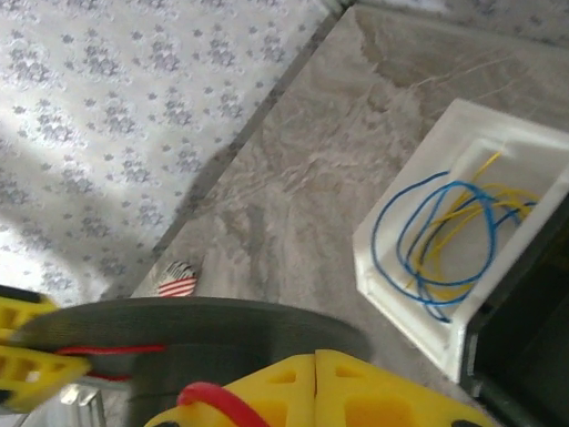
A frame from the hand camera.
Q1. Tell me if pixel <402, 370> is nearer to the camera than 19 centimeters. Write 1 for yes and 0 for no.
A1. 0

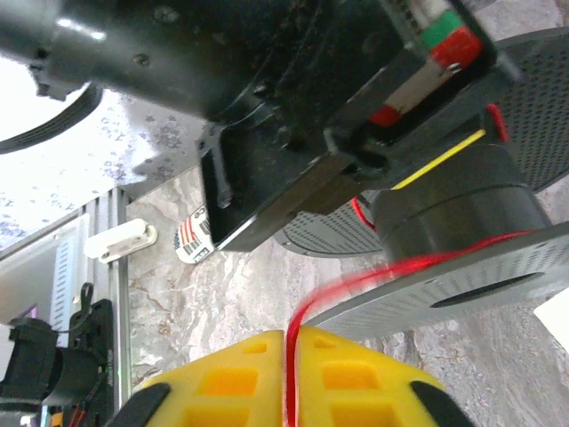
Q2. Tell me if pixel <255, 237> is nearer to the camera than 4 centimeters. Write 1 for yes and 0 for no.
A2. 0

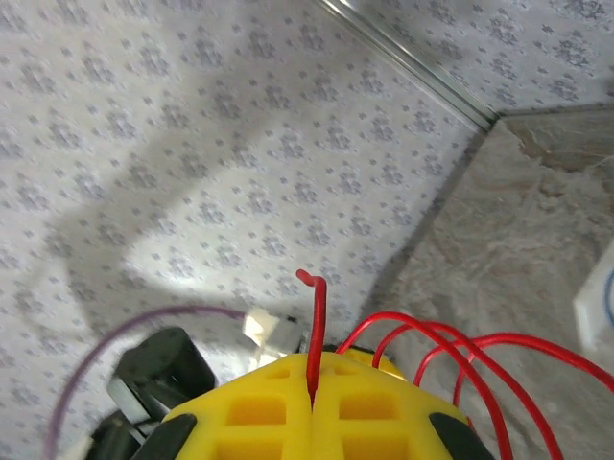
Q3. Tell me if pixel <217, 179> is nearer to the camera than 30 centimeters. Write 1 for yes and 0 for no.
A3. 0

